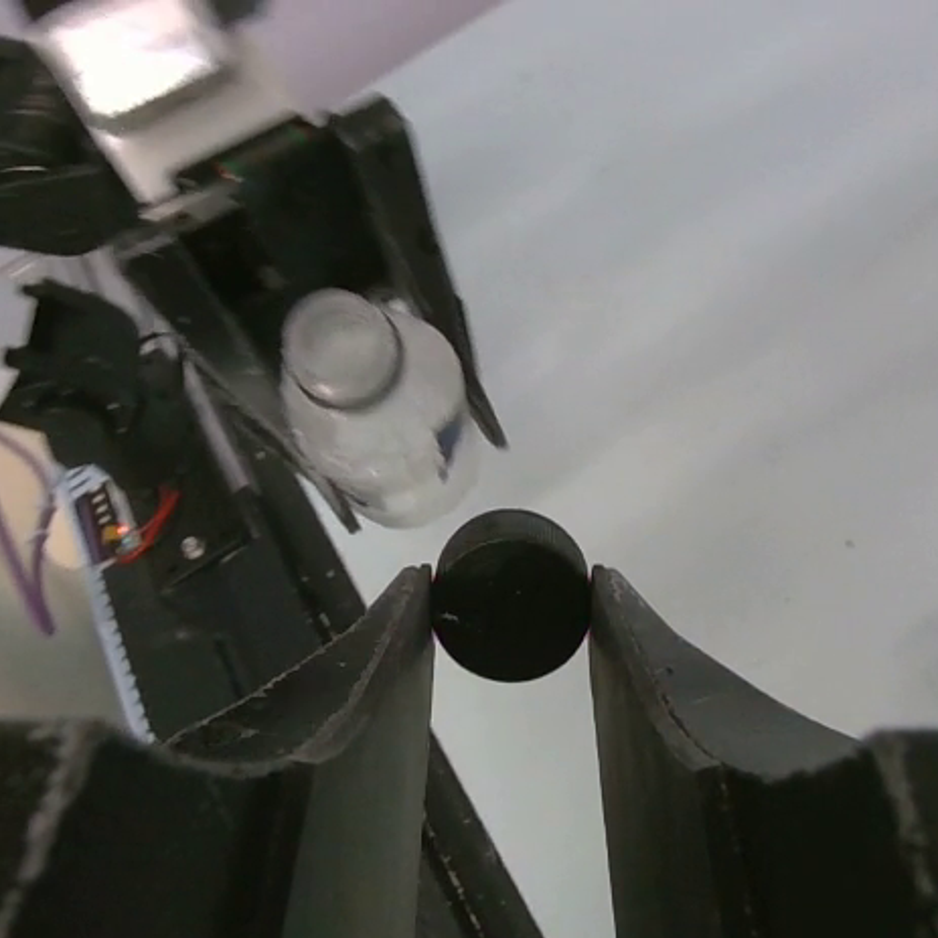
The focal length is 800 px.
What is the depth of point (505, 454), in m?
0.508
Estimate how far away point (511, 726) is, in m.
0.433
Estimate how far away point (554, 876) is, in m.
0.395
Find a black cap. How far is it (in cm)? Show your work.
Position in the image: (511, 594)
Edges: (510, 509), (510, 681)
Span in pixels = 681 − 509 = 172 px
True span ≈ 3.2 cm
Distance = focal length × true span / span in pixels = 800 × 3.2 / 172 = 14.9 cm
